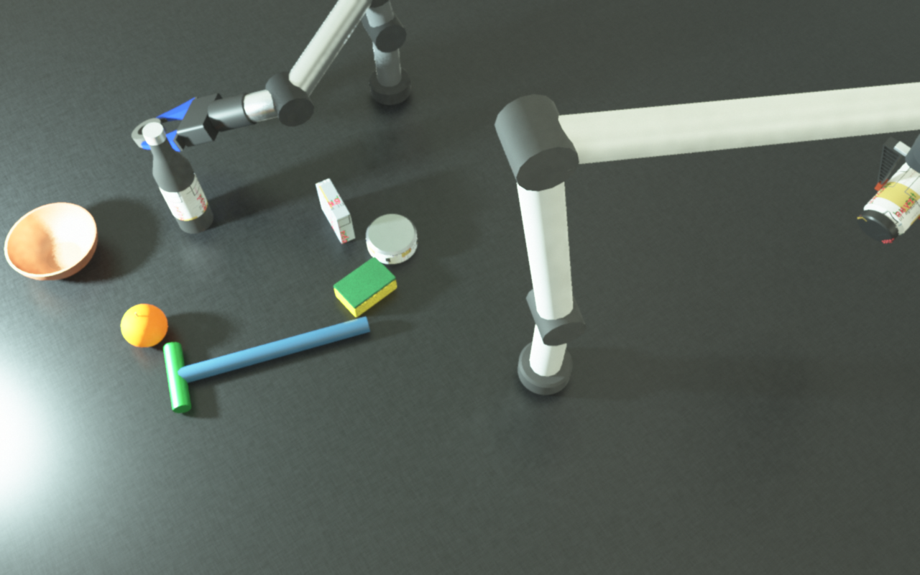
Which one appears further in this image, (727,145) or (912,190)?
(912,190)

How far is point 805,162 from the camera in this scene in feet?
4.855

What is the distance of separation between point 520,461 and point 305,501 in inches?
12.50

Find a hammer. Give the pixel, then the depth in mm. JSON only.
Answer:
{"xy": [246, 358], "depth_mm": 1255}

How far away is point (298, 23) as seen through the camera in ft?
5.479

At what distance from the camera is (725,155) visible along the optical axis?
148.8cm

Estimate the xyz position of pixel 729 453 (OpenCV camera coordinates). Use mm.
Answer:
(399, 245, 1200)

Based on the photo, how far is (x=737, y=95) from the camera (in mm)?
1563

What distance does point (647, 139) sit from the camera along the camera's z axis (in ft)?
2.542

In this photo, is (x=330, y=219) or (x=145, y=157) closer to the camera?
(x=330, y=219)

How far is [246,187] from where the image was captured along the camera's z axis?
145.4 cm

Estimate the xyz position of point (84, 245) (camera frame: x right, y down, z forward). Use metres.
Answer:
(-0.641, -0.072, 1.385)

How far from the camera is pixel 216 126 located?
133.3 centimetres

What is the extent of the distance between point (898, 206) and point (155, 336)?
1086 mm

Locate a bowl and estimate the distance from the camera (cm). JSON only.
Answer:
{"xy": [52, 241], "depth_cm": 138.9}

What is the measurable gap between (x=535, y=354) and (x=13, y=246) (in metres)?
0.878

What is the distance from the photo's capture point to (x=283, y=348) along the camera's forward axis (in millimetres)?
1264

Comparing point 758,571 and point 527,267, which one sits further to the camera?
point 527,267

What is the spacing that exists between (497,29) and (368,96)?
31.3 centimetres
